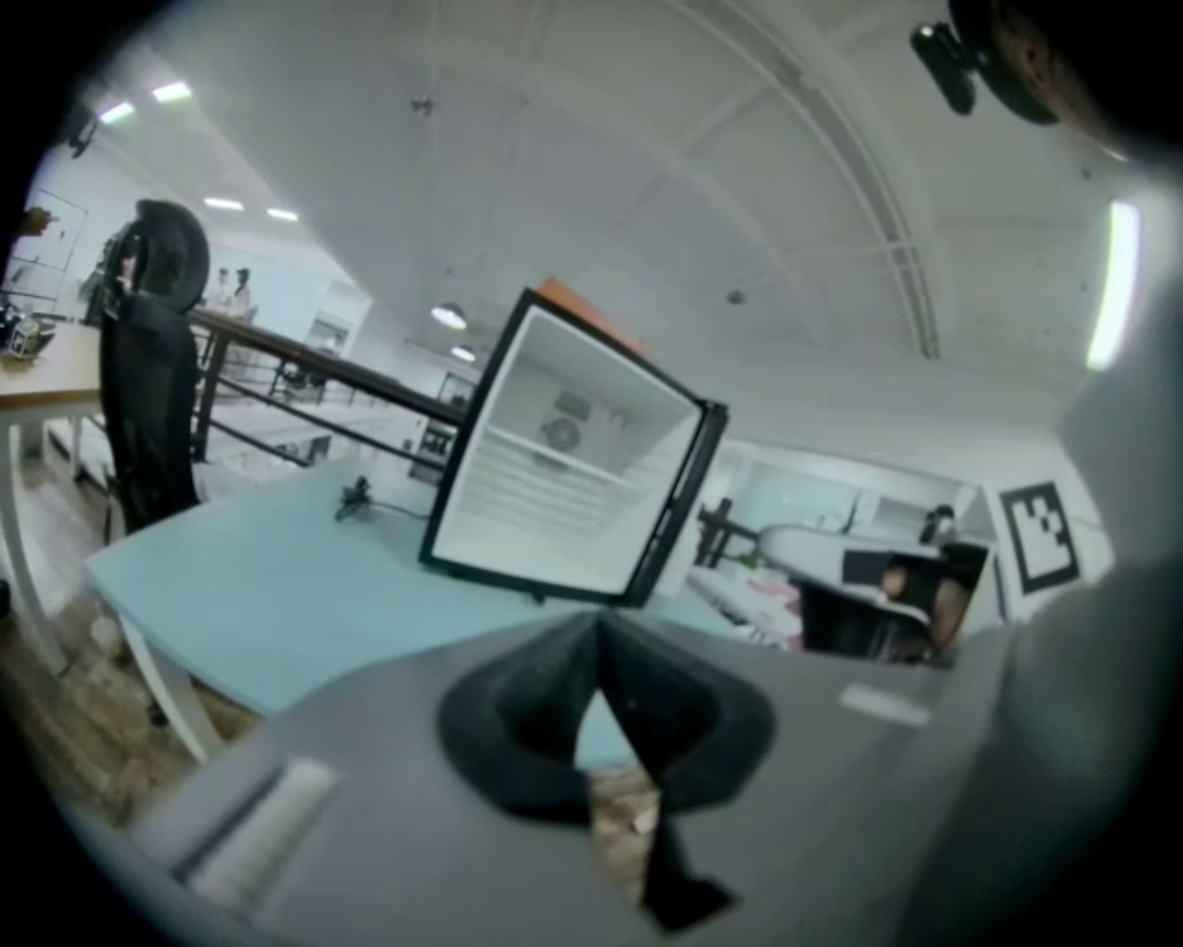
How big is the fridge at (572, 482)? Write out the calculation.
Physical span ≈ 45.8 cm
Edges: (528, 592), (628, 349)
Span in the image = √((628 - 528)² + (592 - 349)²) = 263 px
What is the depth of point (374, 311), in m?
3.563
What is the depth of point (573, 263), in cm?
288.7
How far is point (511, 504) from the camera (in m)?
0.622
